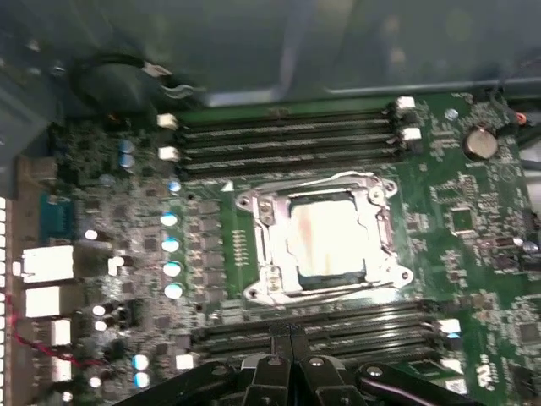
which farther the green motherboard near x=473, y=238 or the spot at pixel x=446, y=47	The green motherboard near x=473, y=238.
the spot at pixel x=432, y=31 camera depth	17 cm.
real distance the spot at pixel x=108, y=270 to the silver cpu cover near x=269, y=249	9 cm.
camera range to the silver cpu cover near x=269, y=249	20 cm.
